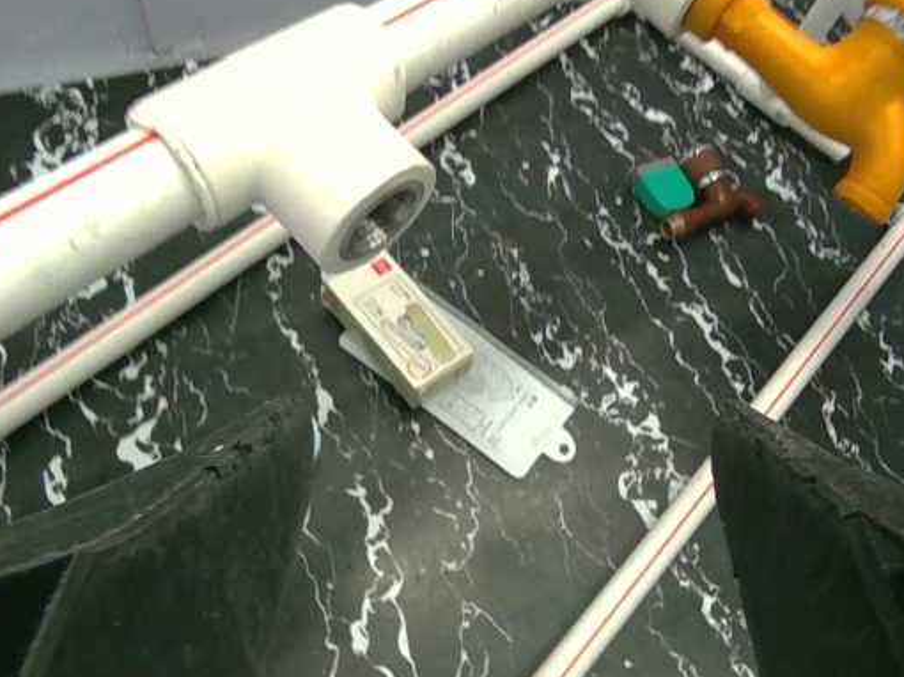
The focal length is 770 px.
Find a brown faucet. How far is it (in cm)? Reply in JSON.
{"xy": [725, 202], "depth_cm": 69.4}
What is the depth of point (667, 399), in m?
0.61
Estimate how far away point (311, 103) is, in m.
0.18
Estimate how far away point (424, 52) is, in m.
0.21
